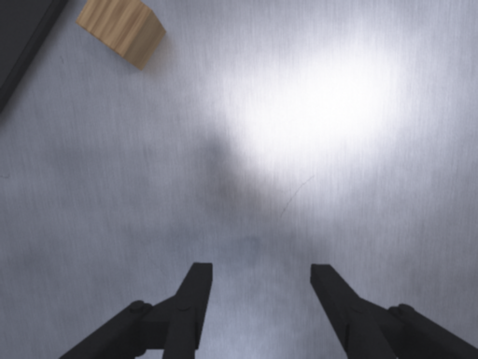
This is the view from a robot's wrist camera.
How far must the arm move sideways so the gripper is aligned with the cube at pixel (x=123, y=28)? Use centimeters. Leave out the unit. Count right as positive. -6.9
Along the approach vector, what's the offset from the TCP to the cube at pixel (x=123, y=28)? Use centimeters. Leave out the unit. 2.7
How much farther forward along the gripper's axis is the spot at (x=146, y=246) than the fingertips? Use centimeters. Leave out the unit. 5.9
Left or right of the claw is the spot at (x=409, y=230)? right
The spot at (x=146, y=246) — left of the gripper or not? Yes.
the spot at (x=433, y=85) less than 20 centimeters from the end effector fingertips Yes.
